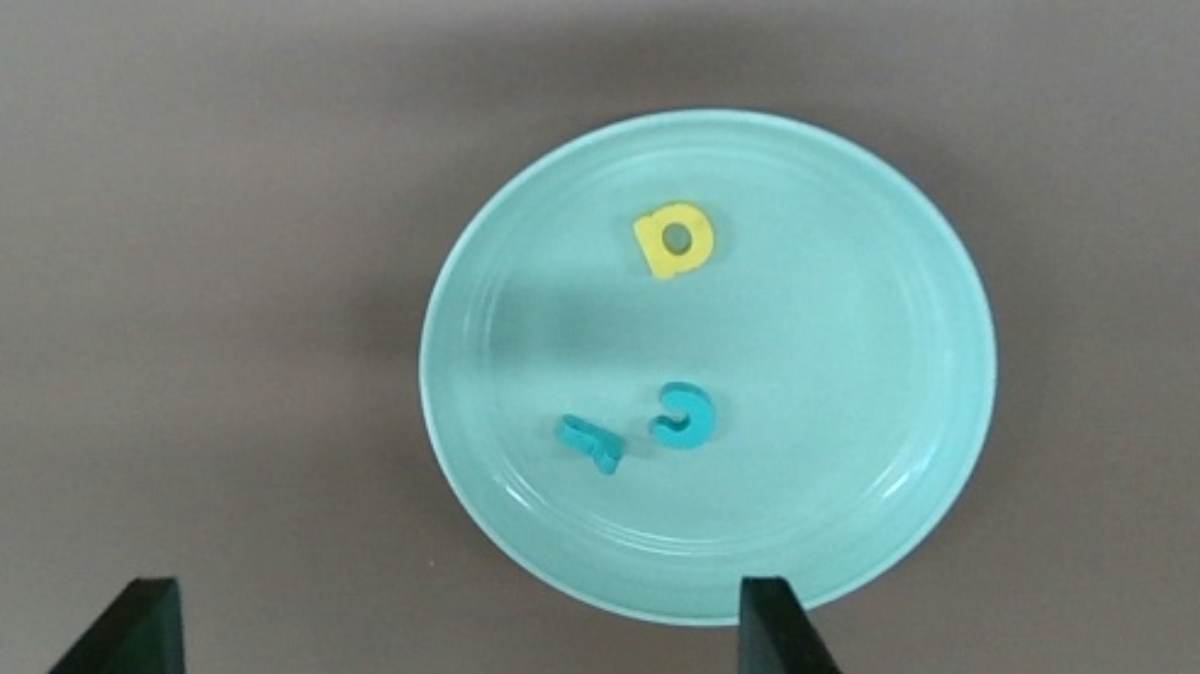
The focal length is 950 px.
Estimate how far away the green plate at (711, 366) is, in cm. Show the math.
Actual size ~ 19.8 cm
Edge pixels: (428, 425), (990, 307)
Apparent size = sqrt((990 - 428)**2 + (425 - 307)**2) = 574 px
Depth = focal length * actual size / apparent size = 950 * 19.8 / 574 = 32.8 cm
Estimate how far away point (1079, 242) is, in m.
0.326
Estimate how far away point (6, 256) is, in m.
0.374
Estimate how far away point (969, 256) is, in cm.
33.2
